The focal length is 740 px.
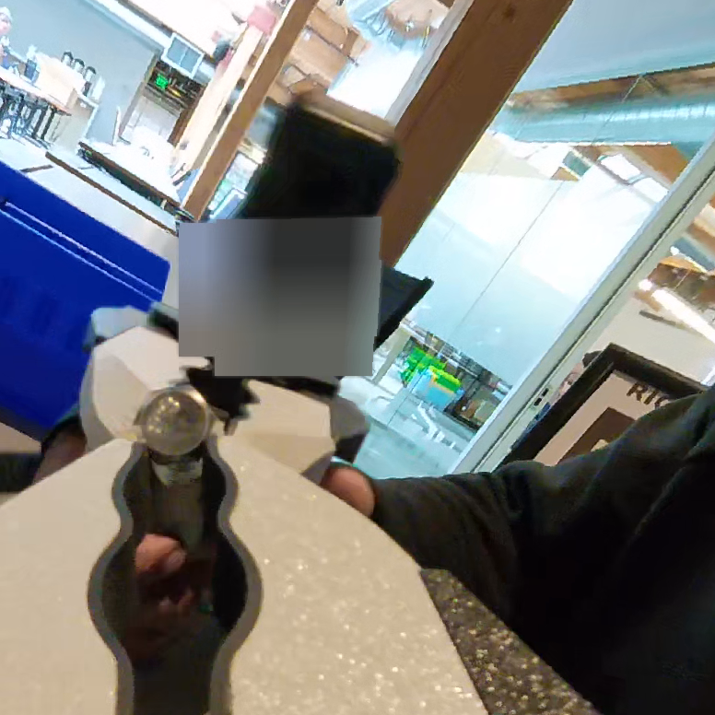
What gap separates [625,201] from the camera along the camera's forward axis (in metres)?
3.823

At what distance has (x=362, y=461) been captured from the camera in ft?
13.336

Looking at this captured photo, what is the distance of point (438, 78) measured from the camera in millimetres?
1826

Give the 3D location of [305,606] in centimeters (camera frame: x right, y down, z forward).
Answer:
(-0.6, 3.1, 8.8)

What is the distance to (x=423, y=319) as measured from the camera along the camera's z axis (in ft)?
15.538

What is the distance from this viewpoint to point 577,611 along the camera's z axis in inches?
17.00

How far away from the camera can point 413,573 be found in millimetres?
98

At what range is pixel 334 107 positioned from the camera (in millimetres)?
268

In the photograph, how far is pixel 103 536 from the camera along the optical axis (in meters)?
0.094

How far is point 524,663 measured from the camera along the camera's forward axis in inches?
3.38
